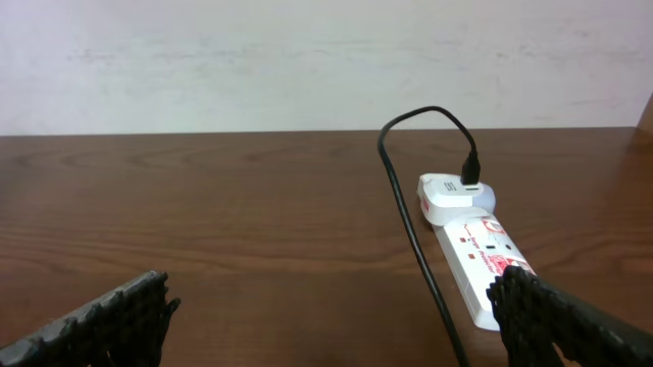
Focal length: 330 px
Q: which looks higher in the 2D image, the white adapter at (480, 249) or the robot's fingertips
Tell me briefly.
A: The white adapter at (480, 249) is higher in the 2D image.
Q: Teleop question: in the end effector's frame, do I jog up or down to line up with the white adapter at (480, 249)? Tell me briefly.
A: Move down.
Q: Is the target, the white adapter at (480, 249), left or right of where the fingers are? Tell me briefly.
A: The white adapter at (480, 249) lies to the gripper's right.
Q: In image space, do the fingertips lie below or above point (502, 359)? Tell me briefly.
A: In the 2D image, the fingertips are above point (502, 359).
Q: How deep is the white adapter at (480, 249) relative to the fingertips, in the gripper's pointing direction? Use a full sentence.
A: The axial distance from the jaws to the white adapter at (480, 249) is 18.1 cm.
